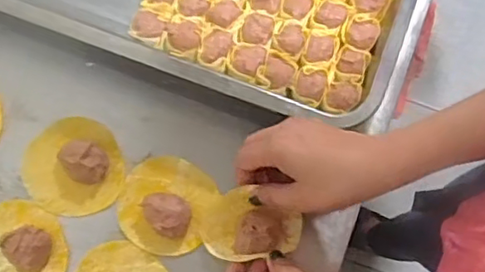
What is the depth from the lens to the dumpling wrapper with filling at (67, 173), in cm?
47.8
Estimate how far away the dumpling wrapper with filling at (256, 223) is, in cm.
47.1
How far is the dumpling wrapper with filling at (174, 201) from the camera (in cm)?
48.1
